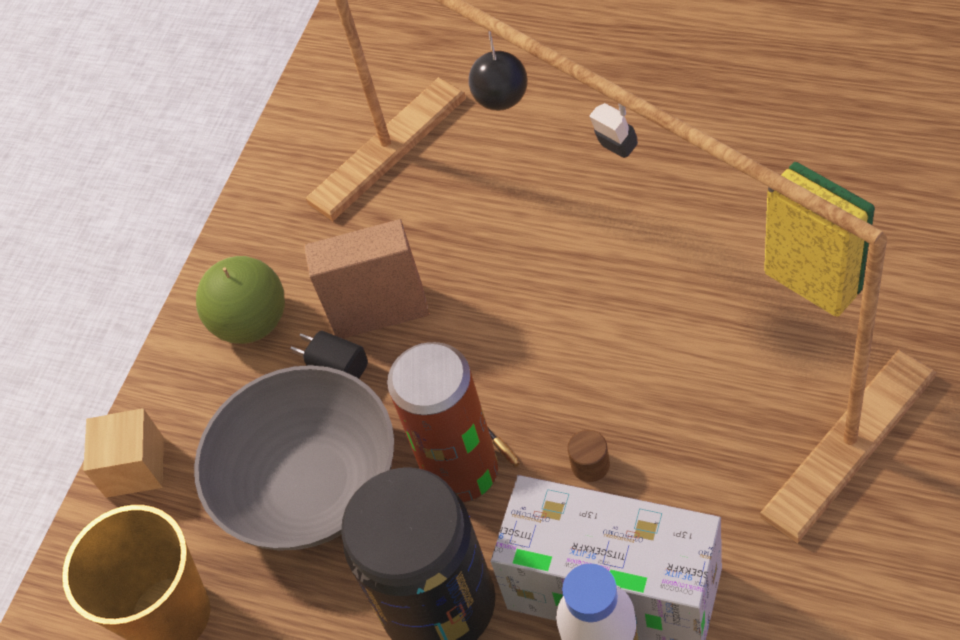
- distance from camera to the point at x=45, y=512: 1865 mm
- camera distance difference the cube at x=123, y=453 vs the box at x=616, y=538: 133 mm
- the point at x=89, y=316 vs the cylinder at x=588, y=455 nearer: the cylinder at x=588, y=455
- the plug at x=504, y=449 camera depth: 992 mm
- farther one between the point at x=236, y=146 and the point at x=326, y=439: the point at x=236, y=146
